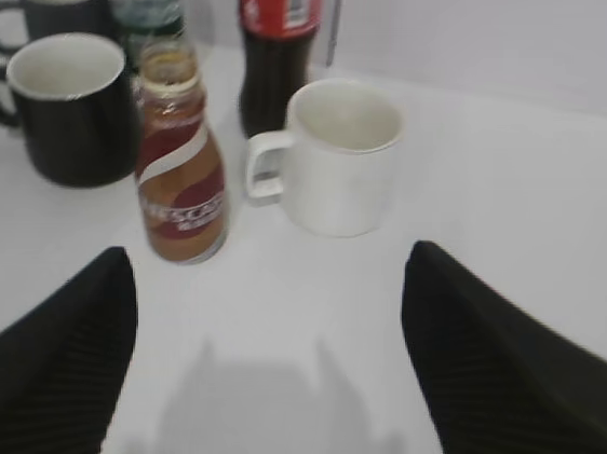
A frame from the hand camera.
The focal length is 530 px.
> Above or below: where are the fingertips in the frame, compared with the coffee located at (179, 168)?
below
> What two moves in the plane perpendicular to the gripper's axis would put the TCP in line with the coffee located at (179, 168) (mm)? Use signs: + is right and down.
(-47, 40)
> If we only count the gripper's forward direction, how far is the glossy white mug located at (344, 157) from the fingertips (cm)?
18.9
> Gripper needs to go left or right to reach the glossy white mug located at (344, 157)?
right
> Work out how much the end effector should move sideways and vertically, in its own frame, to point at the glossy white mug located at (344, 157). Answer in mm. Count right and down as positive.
(45, 47)
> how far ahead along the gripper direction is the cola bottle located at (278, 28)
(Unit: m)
0.262
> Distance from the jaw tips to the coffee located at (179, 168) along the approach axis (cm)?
15.9
